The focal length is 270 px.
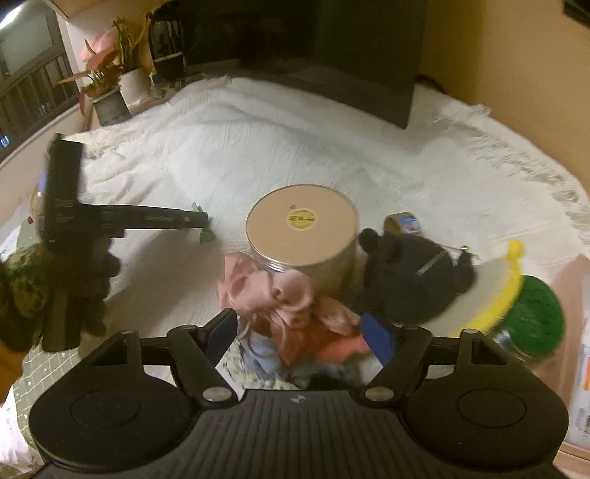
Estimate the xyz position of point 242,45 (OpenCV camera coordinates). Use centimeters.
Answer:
(-11.3, -38.2, 40.9)

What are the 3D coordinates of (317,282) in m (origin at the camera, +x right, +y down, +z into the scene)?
(0.010, 0.023, 0.171)

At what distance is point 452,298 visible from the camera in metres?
0.17

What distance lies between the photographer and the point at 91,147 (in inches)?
19.96

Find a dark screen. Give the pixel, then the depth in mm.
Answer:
[295,48], 333 mm

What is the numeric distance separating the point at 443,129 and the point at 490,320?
0.26 m

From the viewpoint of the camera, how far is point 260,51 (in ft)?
1.27

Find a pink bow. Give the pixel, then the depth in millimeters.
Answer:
(269, 294), 157 millimeters

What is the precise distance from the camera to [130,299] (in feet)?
0.83

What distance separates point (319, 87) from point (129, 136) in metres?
0.44

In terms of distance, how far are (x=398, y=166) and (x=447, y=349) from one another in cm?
29.1

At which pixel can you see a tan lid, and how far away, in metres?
(302, 221), 0.177 metres

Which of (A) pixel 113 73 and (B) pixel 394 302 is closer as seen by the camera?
(B) pixel 394 302

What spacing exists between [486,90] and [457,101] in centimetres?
6.2

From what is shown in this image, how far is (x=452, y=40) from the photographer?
0.828 ft

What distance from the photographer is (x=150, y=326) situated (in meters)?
0.23

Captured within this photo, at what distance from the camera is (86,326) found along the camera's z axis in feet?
0.63

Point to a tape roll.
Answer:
(404, 223)

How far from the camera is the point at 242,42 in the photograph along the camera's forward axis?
40.3 cm

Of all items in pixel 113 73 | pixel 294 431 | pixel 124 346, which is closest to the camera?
pixel 294 431

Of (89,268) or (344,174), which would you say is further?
(344,174)

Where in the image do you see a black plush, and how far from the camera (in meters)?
[409, 280], 0.177 meters
